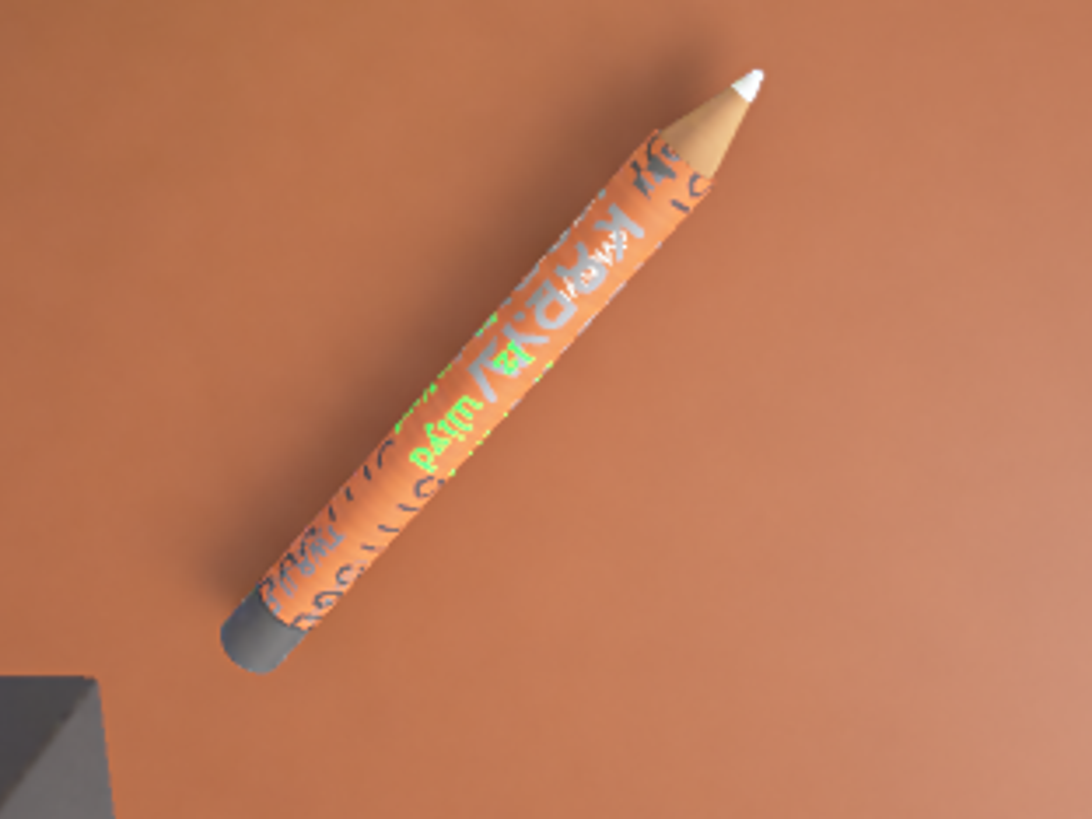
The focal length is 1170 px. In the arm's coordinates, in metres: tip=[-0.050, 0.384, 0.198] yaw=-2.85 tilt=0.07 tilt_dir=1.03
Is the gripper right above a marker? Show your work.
Marker: pixel (488, 379)
Where the gripper would land: (705, 319)
Gap right in the picture ≈ -0.039 m
Gap up in the picture ≈ -0.007 m
Picture right, in the arm's axes = (cos(yaw), sin(yaw)) = (cos(-2.85), sin(-2.85)) = (-0.958, -0.287)
Picture up, in the arm's axes = (-sin(yaw), cos(yaw)) = (0.287, -0.958)
Move = gap right · picture right + gap up · picture up = -0.039 · (-0.958, -0.287) + (-0.007) · (0.287, -0.958) = (0.035, 0.018) m
Goal = tip + move = (-0.050, 0.384) + (0.035, 0.018) = (-0.015, 0.402) m
Distance to move = √(0.035² + 0.018²) = 0.039 m
Lined up (within 0.02 m)? 0.039 ≥ 0.02, so no
